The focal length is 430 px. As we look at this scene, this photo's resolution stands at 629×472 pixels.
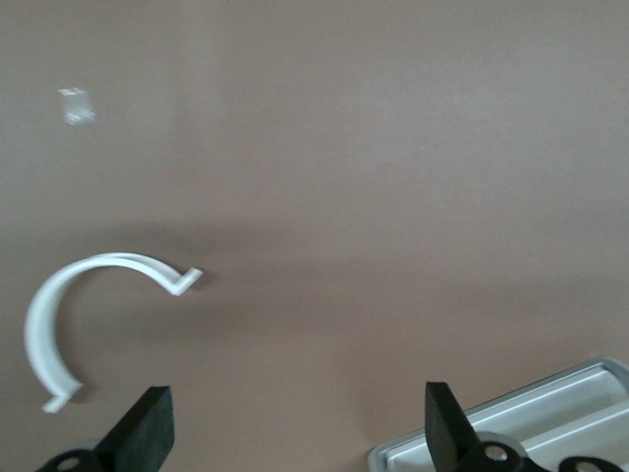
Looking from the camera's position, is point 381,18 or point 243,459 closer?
point 381,18

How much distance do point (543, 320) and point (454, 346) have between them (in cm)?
9.9

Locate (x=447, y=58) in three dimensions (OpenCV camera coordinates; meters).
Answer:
(0.128, -0.171, 0.405)

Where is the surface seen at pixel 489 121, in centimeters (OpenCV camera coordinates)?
(17.3, -11.4, 41.5)

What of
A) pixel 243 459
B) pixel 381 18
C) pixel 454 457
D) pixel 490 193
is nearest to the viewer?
pixel 454 457

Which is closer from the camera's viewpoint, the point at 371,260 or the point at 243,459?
the point at 371,260

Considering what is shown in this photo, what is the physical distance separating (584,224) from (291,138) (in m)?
0.31

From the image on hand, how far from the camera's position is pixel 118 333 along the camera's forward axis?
43.5 cm

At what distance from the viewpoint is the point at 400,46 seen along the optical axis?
40.2cm

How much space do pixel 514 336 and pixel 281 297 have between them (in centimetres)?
25.2

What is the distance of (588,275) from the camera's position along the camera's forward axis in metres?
0.44

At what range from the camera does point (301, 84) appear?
40.4 cm

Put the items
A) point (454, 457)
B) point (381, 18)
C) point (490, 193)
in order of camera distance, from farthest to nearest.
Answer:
point (490, 193)
point (381, 18)
point (454, 457)

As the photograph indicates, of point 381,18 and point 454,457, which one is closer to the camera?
point 454,457

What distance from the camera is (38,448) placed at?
1.479 feet

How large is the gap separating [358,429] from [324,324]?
12.5cm

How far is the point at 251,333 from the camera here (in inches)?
17.31

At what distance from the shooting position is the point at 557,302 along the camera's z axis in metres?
0.45

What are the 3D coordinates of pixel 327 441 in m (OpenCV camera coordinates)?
(0.014, 0.221, 0.461)

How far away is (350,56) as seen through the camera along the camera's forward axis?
402 millimetres

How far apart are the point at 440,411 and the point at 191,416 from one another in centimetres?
38.8

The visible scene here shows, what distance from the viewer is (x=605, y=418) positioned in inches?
15.96

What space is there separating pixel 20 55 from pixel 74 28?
5.5 cm
